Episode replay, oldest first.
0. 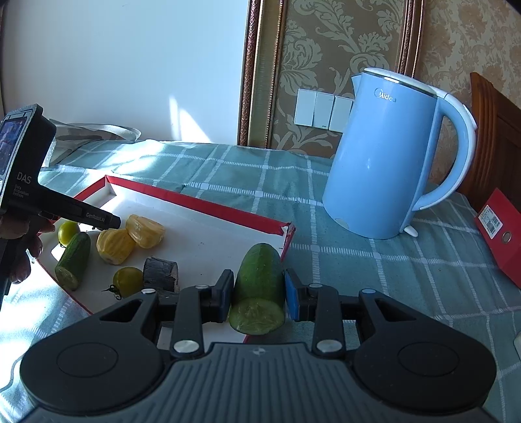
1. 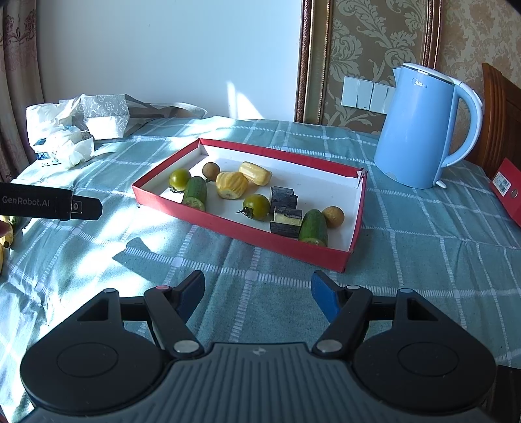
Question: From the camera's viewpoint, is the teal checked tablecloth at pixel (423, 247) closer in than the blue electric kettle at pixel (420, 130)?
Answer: yes

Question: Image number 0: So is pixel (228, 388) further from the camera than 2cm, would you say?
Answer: yes

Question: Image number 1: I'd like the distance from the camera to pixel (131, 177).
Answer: 40.7cm, roughly.

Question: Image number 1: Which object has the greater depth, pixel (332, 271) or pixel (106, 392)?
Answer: I think pixel (332, 271).

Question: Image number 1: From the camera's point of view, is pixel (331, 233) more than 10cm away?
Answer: yes

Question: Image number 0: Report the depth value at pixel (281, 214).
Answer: It's roughly 36.1cm from the lens.

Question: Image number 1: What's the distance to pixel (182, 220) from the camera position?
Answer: The depth is 32.4cm.

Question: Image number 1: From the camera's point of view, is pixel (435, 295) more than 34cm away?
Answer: no

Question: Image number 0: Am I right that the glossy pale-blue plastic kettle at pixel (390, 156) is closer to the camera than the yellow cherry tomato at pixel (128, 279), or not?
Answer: no

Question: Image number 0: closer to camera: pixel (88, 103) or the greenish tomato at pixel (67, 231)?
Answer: The greenish tomato at pixel (67, 231) is the nearer one.

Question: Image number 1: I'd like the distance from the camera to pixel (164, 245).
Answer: It's about 29.2cm away.

